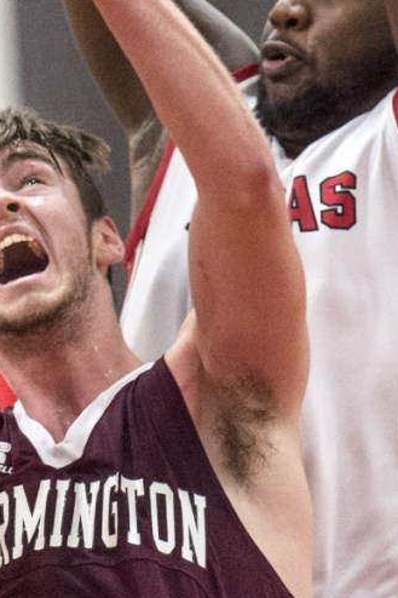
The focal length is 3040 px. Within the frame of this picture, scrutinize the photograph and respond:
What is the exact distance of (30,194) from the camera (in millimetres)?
4786

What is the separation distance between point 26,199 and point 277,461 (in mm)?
702

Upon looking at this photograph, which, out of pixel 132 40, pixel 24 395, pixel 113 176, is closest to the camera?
pixel 132 40

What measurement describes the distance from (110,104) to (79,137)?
3.94 ft

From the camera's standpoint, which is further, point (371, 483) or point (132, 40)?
point (371, 483)

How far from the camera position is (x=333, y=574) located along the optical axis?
487 cm

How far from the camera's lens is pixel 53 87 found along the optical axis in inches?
307

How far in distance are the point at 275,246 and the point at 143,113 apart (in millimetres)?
2123

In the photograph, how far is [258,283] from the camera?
407 centimetres

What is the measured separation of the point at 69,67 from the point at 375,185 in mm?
2807

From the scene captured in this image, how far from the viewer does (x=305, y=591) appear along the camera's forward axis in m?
4.28

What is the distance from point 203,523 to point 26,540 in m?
0.26

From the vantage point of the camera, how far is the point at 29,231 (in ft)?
15.3

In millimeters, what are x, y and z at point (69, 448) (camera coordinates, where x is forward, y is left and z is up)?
(4428, 188, -217)

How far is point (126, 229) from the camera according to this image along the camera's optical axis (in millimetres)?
7492

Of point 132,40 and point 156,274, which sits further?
point 156,274

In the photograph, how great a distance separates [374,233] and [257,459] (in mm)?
839

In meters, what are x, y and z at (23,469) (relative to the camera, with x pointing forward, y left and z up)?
(4.42, 0.25, -0.25)

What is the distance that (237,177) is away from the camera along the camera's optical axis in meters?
3.97

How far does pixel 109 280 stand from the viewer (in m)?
5.01

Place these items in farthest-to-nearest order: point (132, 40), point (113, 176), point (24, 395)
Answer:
1. point (113, 176)
2. point (24, 395)
3. point (132, 40)

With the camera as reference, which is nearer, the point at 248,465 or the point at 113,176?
the point at 248,465

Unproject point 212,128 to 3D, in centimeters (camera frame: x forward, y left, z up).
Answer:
(394, -2, 22)
